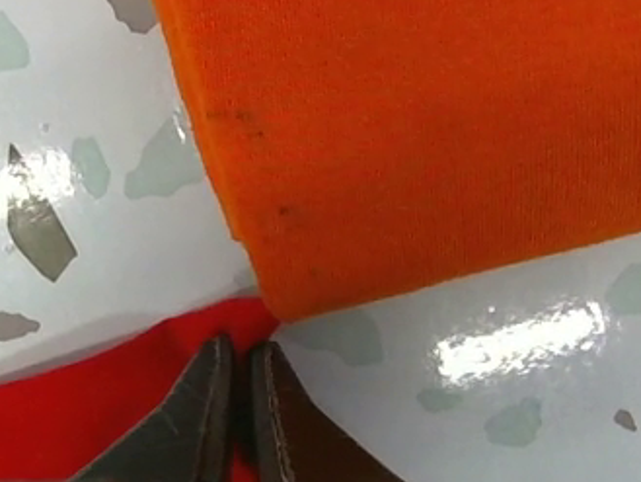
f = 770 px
Find the distance between the folded orange shirt at 488,2 and the camera.
Answer:
The depth is 111 mm.
Which has the larger distance to the camera, point 69,397 or point 375,471?
Answer:
Point 69,397 is further.
How far is point 102,281 from where the picture was taken?
Answer:
Somewhere near 149 mm.
distance from camera to point 141,203?
Answer:
I'd estimate 146 mm.
